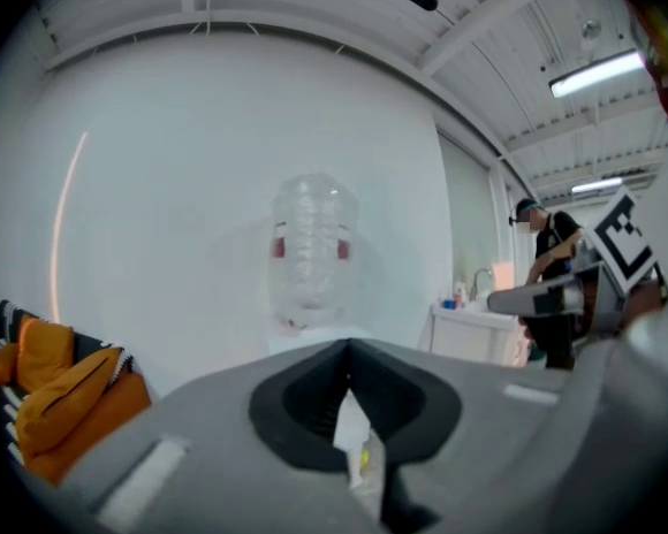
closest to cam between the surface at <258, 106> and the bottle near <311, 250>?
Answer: the bottle near <311, 250>
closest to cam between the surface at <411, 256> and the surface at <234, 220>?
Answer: the surface at <234, 220>
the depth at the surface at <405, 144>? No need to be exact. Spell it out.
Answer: one hundred three centimetres
